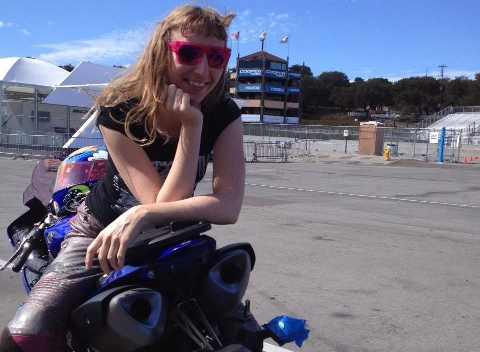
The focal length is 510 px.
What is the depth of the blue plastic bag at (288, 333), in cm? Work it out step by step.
Opposite edges: (262, 327), (309, 330)
True size ~ 20.5 cm
Apparent size = sqrt((309 - 262)**2 + (330 - 327)**2) = 47 px
Depth = focal length * true size / apparent size = 510 * 20.5 / 47 = 222.4 cm
